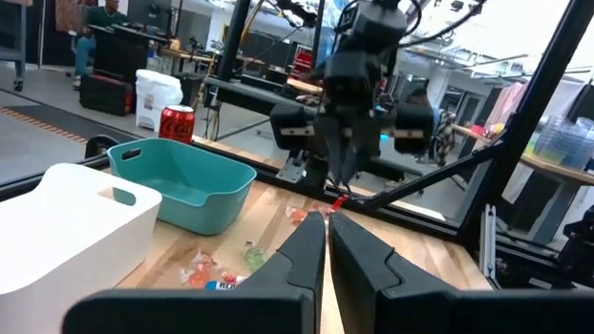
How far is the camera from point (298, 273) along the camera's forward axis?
64 millimetres

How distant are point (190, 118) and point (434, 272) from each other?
21.31 inches

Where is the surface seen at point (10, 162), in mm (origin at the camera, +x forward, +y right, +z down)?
(2106, -1965, -30)

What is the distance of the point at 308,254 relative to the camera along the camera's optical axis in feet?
0.237

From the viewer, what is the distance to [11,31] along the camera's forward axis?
3409 mm

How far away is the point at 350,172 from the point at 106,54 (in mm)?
4336

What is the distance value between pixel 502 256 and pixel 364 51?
0.564 meters

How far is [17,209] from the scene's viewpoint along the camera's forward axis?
32.5cm

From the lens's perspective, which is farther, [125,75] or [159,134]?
[125,75]

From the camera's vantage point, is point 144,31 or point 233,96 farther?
point 144,31

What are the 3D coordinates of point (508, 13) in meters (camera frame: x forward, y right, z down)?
(3.236, 2.232, -1.618)

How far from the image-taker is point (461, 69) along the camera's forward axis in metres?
3.518

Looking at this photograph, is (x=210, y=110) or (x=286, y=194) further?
(x=210, y=110)

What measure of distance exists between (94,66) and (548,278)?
4573 mm

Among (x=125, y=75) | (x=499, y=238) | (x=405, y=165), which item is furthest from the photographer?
(x=125, y=75)

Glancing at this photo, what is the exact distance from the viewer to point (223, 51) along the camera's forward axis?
1.082 meters

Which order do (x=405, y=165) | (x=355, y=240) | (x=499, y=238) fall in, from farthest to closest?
(x=405, y=165) > (x=499, y=238) > (x=355, y=240)

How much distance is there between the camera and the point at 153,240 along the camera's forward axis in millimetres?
410

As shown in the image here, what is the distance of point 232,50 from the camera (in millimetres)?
1076

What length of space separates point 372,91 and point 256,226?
11.42 inches

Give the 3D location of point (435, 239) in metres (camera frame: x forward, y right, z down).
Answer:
(0.669, 0.303, 0.157)

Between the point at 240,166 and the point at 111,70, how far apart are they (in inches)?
159.04

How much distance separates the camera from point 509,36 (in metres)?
3.301
